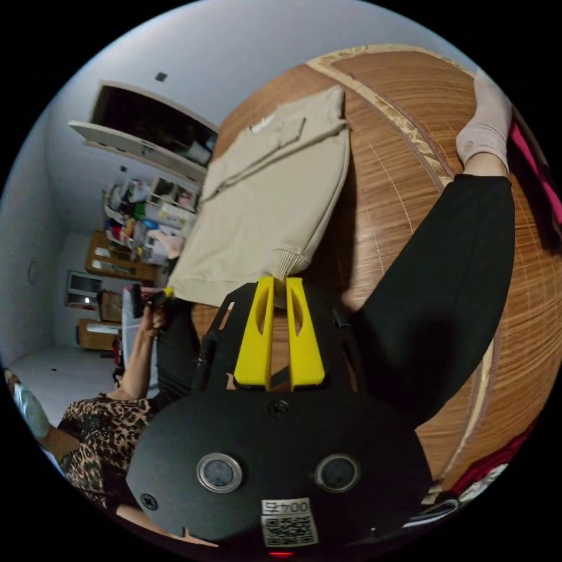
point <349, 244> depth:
0.339 metres.
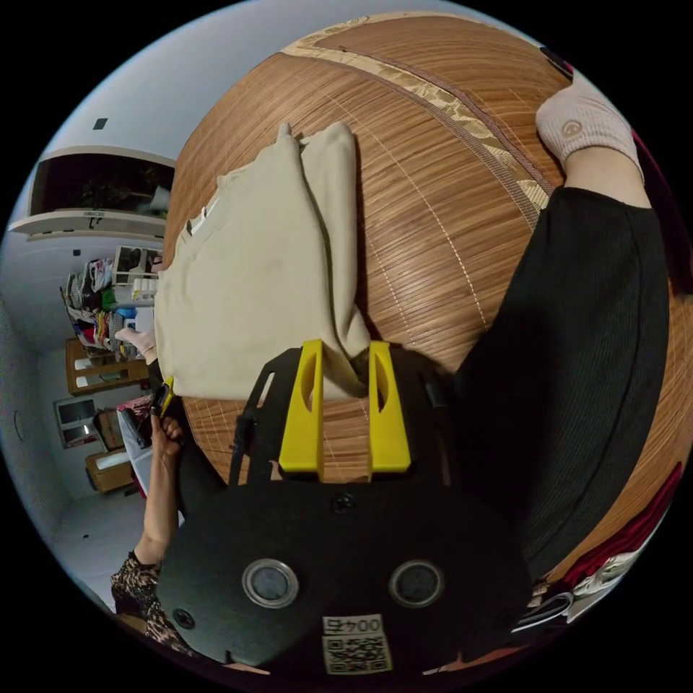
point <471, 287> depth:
0.163 metres.
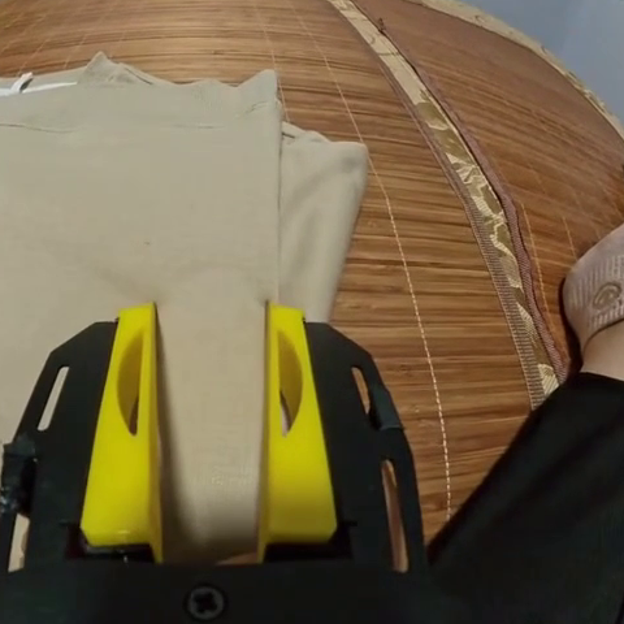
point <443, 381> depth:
0.242 metres.
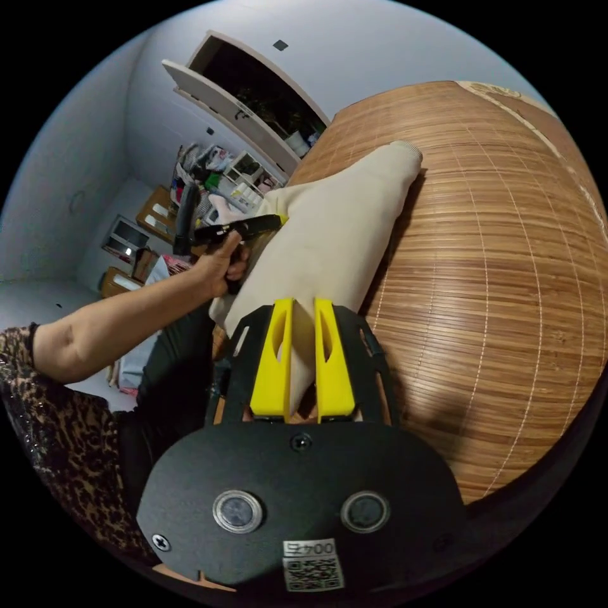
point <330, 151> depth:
0.501 metres.
